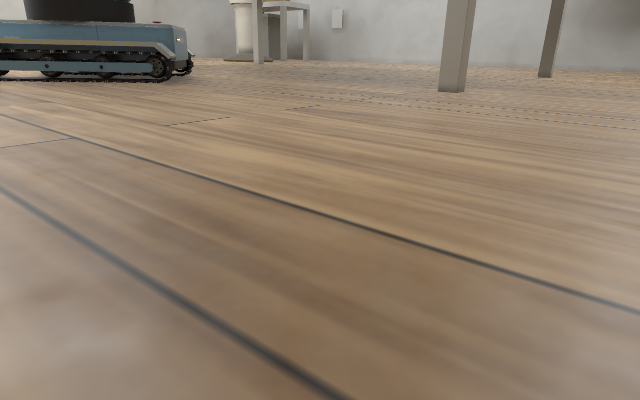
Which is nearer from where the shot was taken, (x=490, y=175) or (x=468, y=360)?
(x=468, y=360)

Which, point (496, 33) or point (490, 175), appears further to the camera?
point (496, 33)

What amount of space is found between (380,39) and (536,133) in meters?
5.324

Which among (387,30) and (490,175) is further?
(387,30)

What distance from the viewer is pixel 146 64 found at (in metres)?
1.497

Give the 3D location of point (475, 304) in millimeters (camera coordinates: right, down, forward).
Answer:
(80, 54, 212)

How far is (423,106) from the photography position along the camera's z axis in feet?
3.312

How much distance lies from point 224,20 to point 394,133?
6.454 metres

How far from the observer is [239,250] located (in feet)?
0.864

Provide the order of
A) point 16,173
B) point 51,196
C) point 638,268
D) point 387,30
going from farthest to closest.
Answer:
point 387,30 → point 16,173 → point 51,196 → point 638,268

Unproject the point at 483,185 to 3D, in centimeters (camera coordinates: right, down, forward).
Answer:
(16.1, -1.4, 40.6)

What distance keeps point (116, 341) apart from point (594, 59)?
5153 mm

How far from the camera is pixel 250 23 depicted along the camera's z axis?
14.903 feet

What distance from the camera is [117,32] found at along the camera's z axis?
1.524 meters

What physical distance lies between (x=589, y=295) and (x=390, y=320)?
0.374ft

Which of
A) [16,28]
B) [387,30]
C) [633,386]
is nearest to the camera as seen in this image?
[633,386]

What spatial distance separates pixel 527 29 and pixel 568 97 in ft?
12.501

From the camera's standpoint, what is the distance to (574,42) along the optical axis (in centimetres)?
425.4

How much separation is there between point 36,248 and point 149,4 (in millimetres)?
6085

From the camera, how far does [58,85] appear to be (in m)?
1.349

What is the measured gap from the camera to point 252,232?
0.290m

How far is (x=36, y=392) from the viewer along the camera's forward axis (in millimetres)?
152

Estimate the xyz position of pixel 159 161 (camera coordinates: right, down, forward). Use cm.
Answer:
(-18.2, -4.4, 46.7)
